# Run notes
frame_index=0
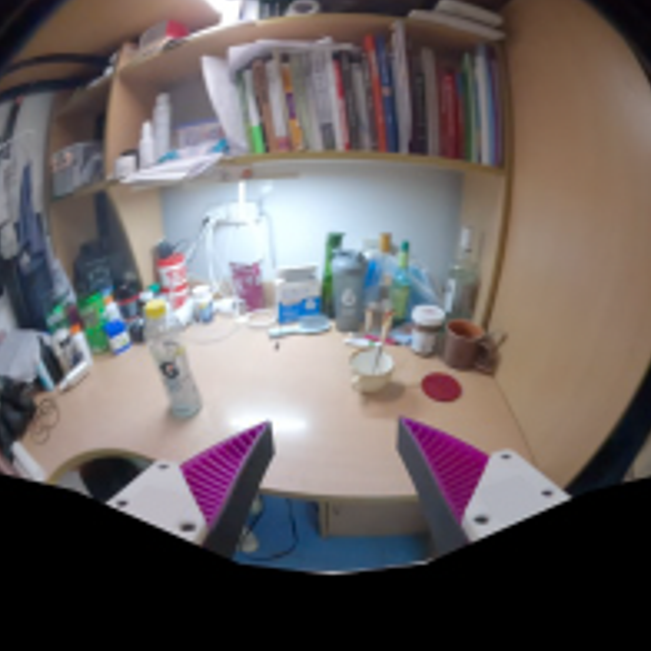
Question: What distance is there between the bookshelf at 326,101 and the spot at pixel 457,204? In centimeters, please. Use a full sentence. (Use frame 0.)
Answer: The direct distance between the bookshelf at 326,101 and the spot at pixel 457,204 works out to 60 cm.

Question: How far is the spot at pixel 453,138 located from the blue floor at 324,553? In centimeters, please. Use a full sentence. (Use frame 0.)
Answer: The real-world distance between the spot at pixel 453,138 and the blue floor at 324,553 is approximately 139 cm.

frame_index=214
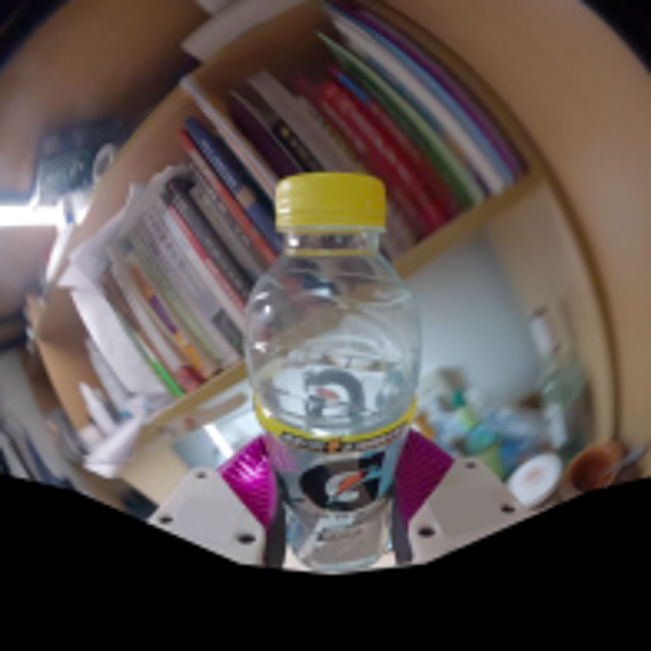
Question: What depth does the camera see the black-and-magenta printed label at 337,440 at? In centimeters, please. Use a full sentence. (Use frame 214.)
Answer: The black-and-magenta printed label at 337,440 is at a depth of 8 cm.

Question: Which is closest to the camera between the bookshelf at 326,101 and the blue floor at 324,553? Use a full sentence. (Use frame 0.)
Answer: Of the blue floor at 324,553 and the bookshelf at 326,101, the one nearer the lens is the bookshelf.

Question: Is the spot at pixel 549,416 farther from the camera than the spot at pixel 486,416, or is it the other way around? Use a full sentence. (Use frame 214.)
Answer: Of the spot at pixel 549,416 and the spot at pixel 486,416, the camera is farther from the spot at pixel 486,416.

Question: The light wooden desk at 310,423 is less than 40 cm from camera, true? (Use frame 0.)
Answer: No

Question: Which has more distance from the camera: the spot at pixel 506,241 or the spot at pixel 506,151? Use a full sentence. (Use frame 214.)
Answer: Of the spot at pixel 506,151 and the spot at pixel 506,241, the one with the larger depth is the spot at pixel 506,241.

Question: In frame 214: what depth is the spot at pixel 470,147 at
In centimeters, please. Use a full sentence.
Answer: The camera sees the spot at pixel 470,147 at a depth of 21 cm.

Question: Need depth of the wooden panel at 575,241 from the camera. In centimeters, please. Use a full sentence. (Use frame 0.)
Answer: The wooden panel at 575,241 appears at a camera distance of 30 cm.

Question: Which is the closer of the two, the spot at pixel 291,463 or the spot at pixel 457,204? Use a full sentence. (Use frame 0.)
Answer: Between the spot at pixel 457,204 and the spot at pixel 291,463, the nearer to the camera turns out to be the spot at pixel 291,463.

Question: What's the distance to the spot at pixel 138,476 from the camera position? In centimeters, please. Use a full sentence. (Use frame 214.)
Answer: The spot at pixel 138,476 lies at roughly 60 cm from the camera.

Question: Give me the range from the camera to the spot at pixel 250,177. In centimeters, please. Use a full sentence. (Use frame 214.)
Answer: The camera is separated from the spot at pixel 250,177 by 29 cm.

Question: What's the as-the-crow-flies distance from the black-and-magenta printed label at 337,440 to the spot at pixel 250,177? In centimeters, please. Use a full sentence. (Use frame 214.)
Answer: Measured point to point, the black-and-magenta printed label at 337,440 and the spot at pixel 250,177 are 30 cm apart.

